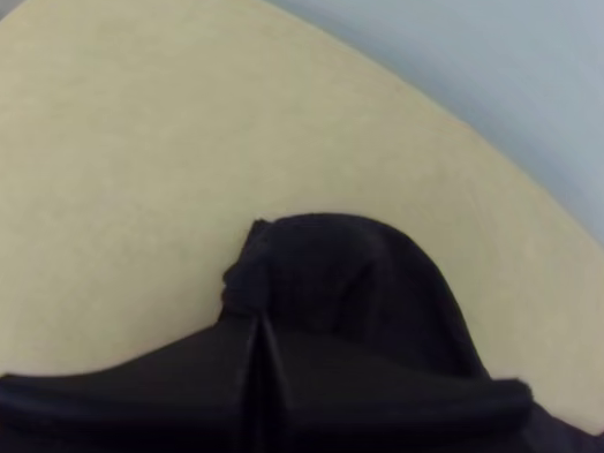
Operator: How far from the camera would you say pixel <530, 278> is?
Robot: Around 10.4 inches.
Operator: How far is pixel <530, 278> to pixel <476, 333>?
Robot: About 3.1 inches.
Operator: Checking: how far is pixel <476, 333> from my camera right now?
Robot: Around 8.8 inches.
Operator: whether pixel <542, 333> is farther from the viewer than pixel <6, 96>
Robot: yes
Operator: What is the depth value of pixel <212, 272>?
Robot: 7.0 inches, roughly.
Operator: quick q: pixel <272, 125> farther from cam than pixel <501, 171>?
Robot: no
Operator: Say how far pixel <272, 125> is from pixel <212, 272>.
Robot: I'd say 3.7 inches.
